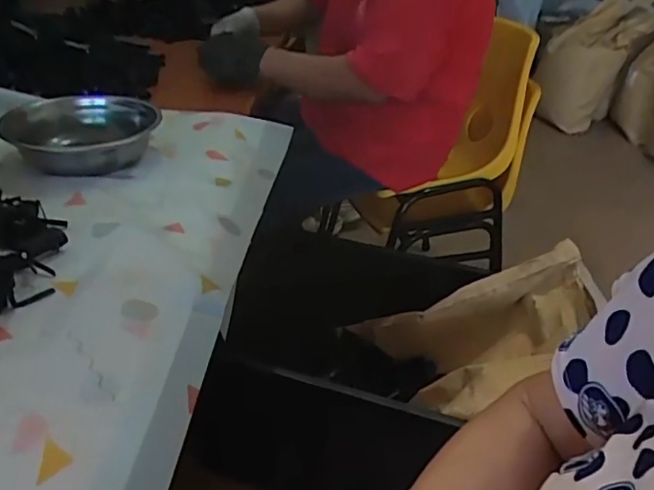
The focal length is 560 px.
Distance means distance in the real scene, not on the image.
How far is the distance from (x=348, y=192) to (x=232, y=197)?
436 mm

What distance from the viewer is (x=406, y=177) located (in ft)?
4.06

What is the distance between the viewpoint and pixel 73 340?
1.480 feet

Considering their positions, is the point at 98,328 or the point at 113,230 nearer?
the point at 98,328

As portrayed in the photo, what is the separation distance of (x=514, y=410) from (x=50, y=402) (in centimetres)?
32.7

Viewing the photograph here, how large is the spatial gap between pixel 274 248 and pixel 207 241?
0.45 meters

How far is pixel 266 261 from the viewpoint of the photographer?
3.401ft

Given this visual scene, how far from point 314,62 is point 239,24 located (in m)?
0.29

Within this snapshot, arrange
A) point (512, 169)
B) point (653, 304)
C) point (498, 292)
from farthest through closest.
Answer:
point (512, 169) → point (498, 292) → point (653, 304)

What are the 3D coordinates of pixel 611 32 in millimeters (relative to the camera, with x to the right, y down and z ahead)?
(1053, -787, 2094)

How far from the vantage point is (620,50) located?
2162 millimetres

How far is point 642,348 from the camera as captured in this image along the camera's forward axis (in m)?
0.27

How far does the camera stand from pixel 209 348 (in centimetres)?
48.8

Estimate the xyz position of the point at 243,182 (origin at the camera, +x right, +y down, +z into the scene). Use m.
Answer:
(-0.114, -0.086, 0.750)

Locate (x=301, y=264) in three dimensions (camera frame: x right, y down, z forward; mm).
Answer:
(-50, 38, 1058)

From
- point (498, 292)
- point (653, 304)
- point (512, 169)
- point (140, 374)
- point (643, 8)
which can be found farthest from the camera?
point (643, 8)

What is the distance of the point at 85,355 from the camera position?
17.29 inches

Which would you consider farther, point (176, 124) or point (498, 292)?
point (498, 292)

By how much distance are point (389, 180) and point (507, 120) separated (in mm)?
366

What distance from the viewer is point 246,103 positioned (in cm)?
118.5

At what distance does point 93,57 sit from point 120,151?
0.54 metres

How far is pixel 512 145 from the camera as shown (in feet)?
3.72

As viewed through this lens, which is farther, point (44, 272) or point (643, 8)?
point (643, 8)
